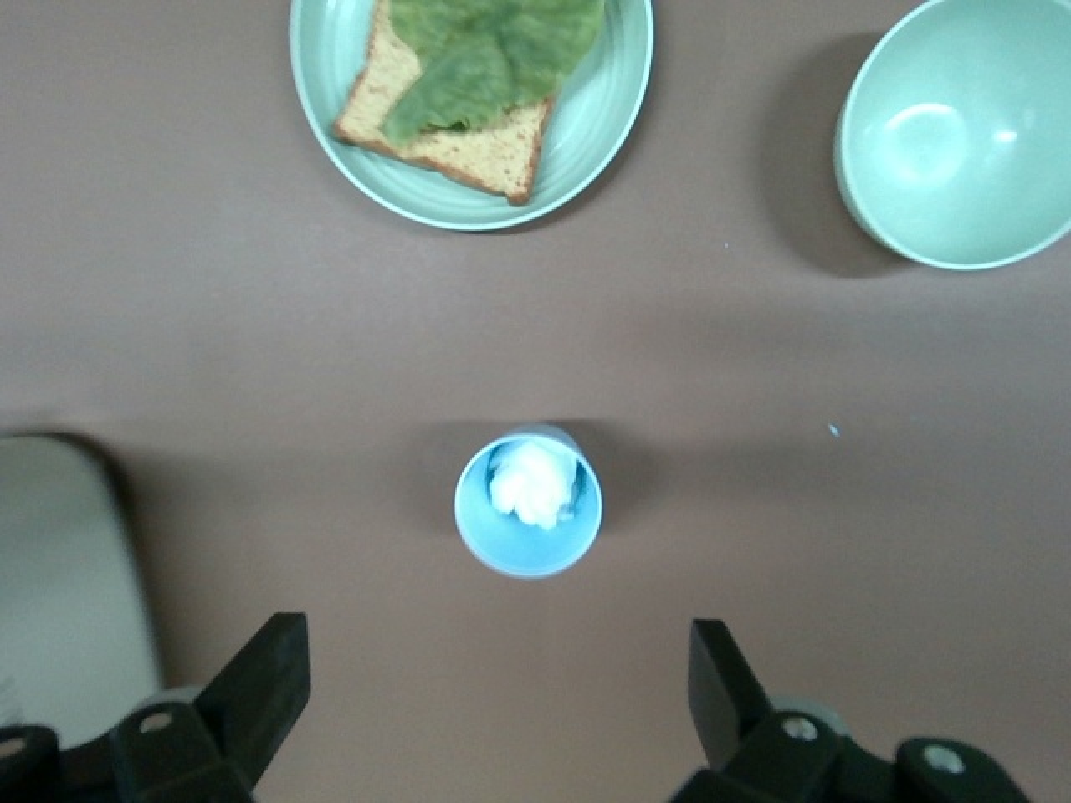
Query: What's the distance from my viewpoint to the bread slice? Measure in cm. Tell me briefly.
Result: Approximately 36 centimeters.
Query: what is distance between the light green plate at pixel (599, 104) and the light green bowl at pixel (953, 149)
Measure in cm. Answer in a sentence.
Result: It comes to 20 centimeters.
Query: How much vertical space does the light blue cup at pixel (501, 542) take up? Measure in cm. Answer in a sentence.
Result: Its top is 7 centimeters up.
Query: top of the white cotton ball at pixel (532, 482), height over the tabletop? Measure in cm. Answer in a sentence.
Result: It reaches 4 centimeters.
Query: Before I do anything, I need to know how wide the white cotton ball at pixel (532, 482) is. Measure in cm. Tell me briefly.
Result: Around 5 centimeters across.
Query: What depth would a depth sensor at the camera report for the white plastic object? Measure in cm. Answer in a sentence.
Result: It's about 38 centimeters away.
